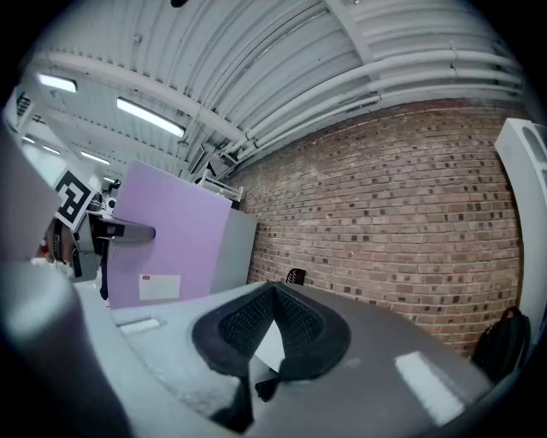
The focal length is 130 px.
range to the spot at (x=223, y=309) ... 2.5 in
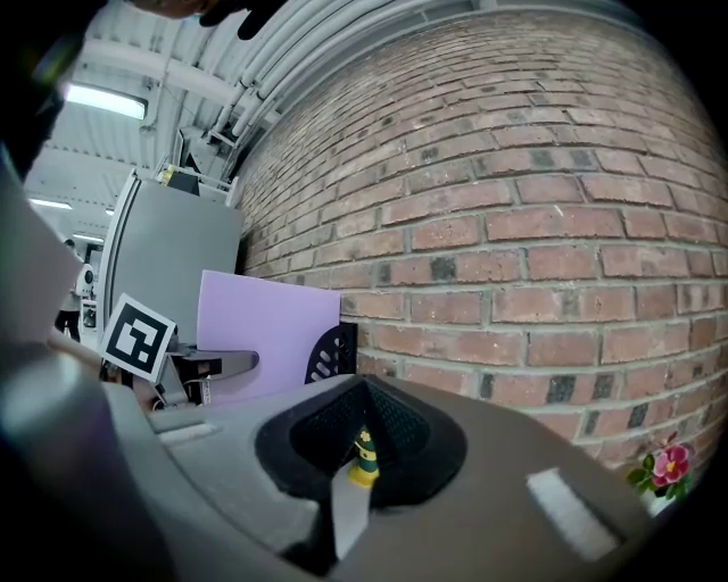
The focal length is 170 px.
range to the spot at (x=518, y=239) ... 7.6 in
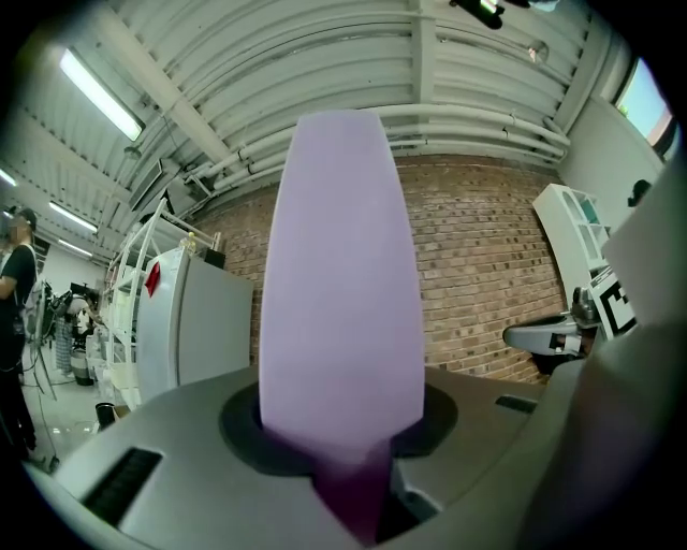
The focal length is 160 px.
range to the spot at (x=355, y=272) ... 2.9 in
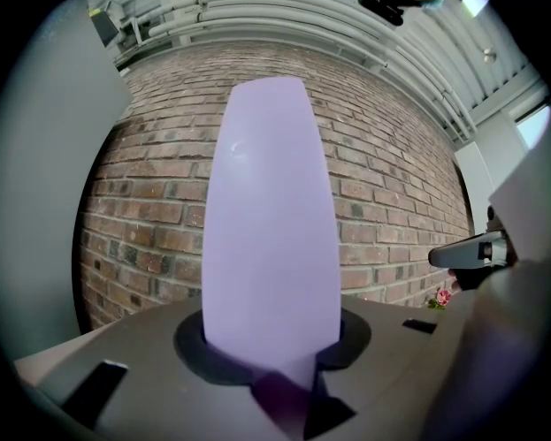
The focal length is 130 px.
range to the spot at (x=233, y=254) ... 2.4 in
